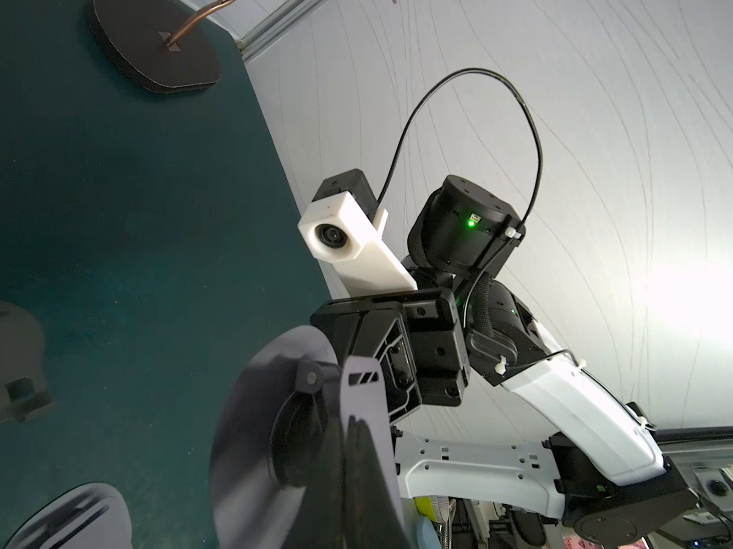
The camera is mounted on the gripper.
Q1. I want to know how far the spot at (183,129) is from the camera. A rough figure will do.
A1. 44 centimetres.

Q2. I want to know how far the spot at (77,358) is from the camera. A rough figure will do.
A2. 26 centimetres.

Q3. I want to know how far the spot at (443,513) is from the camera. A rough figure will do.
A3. 80 centimetres.

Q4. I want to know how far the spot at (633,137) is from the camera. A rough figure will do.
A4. 53 centimetres.

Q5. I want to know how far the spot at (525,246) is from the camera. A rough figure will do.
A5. 62 centimetres.

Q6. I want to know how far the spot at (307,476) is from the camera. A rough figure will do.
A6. 10 centimetres.

